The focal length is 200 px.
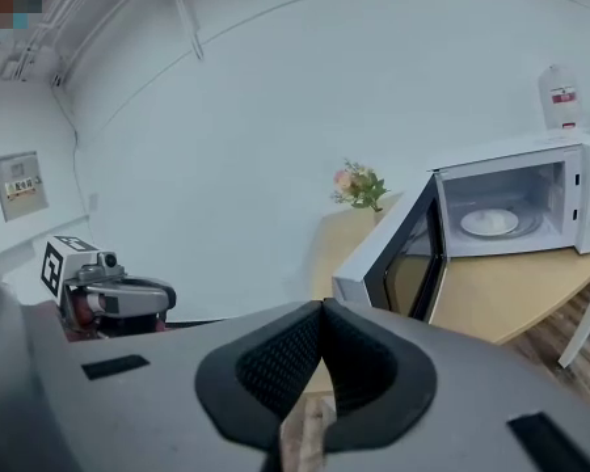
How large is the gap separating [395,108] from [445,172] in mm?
822

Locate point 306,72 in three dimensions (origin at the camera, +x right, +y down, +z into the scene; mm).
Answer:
(37, -905, 880)

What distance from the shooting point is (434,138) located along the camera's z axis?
87.9 cm

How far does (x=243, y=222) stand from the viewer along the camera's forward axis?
132.9 cm

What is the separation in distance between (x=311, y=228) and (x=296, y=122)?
0.651m

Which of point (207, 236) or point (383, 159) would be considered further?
point (207, 236)

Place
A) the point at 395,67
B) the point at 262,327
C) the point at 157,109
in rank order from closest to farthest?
the point at 262,327, the point at 395,67, the point at 157,109

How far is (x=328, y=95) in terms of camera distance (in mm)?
910

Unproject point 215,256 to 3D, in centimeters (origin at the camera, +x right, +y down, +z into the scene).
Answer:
(-60.2, 16.2, 150.0)

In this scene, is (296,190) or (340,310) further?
(296,190)

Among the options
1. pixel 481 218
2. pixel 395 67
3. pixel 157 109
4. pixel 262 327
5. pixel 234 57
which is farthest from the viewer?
pixel 157 109

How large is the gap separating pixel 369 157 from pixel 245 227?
0.906 metres

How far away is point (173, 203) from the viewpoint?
4.590 feet

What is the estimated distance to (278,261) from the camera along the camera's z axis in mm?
1404

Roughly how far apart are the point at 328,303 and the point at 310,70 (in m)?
1.223

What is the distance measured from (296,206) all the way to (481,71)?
149.5 centimetres

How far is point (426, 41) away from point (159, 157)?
1.959m

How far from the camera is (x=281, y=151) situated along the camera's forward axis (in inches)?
42.96

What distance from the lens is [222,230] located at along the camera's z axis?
1.391 meters

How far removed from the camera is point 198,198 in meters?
1.332

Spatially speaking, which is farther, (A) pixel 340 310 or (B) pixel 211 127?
(B) pixel 211 127

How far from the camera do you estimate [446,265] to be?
408 mm

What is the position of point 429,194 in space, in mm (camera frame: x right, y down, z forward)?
(238, -68, 297)
